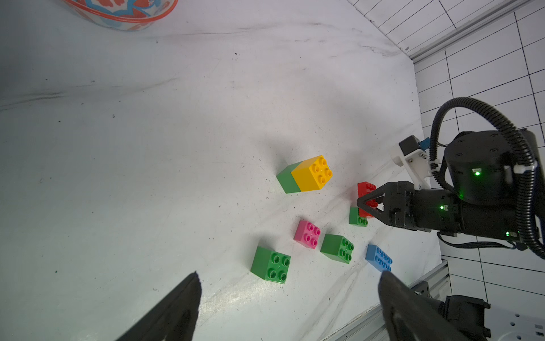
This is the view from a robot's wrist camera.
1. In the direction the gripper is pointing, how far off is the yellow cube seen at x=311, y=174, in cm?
about 14.9 cm
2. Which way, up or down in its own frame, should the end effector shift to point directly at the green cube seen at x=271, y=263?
down
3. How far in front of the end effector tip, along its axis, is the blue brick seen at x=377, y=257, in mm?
about 212 mm
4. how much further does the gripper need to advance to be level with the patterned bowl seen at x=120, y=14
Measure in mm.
about 185 mm
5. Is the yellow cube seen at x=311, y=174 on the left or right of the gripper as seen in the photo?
right
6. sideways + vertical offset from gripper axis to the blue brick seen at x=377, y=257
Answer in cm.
19.5 cm to the right and 23.5 cm down
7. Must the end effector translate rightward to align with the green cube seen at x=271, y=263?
no
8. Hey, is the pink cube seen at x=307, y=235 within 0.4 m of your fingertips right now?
yes
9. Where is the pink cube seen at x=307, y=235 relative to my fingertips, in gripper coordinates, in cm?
4.0 cm to the right, 12.6 cm down and 15.8 cm forward
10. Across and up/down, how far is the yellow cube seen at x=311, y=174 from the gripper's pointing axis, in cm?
3.7 cm to the right and 2.3 cm down
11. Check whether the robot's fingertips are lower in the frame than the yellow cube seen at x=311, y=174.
yes
